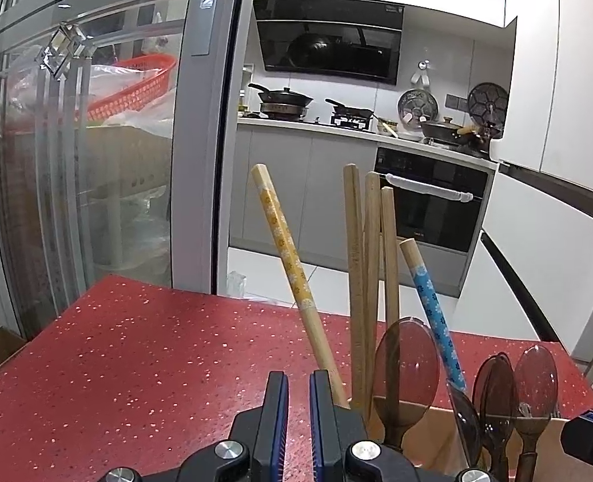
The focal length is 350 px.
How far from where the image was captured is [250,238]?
2.104 metres

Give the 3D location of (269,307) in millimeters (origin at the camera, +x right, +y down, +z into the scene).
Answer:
(-38, 92, 483)

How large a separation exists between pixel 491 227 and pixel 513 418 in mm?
1163

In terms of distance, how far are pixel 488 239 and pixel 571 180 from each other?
1.973 feet

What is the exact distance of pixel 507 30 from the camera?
1462 mm

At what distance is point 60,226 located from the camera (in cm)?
58.1

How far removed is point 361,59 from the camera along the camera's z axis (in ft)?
6.712

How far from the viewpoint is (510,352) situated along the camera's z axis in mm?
430

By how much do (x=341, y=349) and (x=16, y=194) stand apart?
0.811 metres

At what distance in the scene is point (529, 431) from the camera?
14.0 centimetres

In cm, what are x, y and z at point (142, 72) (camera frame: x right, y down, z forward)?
(-26.4, -30.2, 52.5)

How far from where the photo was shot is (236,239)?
2.132 m

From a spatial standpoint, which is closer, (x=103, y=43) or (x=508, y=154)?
(x=103, y=43)

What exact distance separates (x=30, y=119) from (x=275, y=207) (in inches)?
27.71

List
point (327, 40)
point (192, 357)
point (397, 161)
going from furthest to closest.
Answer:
point (327, 40)
point (397, 161)
point (192, 357)

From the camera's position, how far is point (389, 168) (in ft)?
5.739

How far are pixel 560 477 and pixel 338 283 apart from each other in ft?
5.680

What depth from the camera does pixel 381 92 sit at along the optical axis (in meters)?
2.103

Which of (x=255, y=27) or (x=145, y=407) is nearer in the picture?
(x=145, y=407)

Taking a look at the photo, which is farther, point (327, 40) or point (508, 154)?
point (327, 40)

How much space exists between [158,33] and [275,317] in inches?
18.06

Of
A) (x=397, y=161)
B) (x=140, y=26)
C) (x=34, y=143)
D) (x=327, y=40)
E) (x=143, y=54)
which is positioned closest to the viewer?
(x=140, y=26)

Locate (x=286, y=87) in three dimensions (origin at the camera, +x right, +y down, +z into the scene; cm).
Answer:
(-6.7, -105.3, 224.7)
